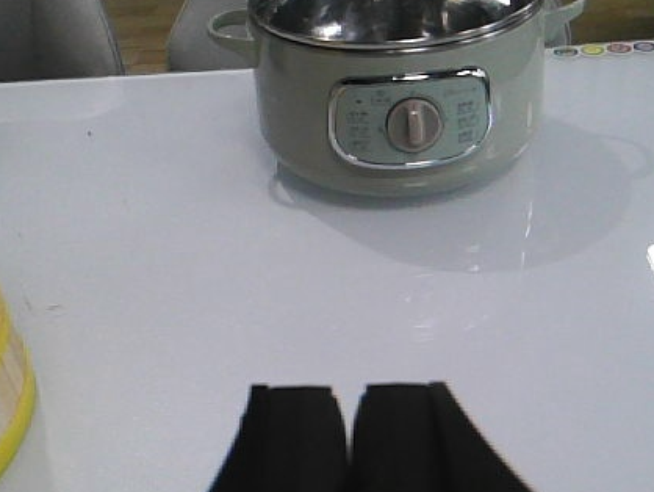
distance the point at (114, 268) and the point at (47, 188)
A) 69 mm B) 150 mm C) 32 mm D) 14 mm
B
In terms of depth, which comes first from the camera: the point at (426, 397) or the electric pot at (396, 65)?
A) the point at (426, 397) B) the electric pot at (396, 65)
A
please estimate depth for the point at (147, 406)
A) 1854 mm B) 936 mm C) 473 mm D) 3670 mm
C
Length of the straight line joining the point at (576, 58) and the electric pot at (396, 65)?
A) 3227 mm B) 359 mm C) 1552 mm D) 746 mm
B
From this vantage point, how far off is the point at (568, 71)?
A) 1259 mm B) 787 mm C) 493 mm D) 2013 mm
B
Let me know the depth of the point at (576, 58).
A) 200 mm B) 403 mm C) 809 mm D) 100 mm
C
Report the point-to-point distance between the point at (568, 71) and the point at (426, 397).
A) 743 mm B) 1293 mm
A
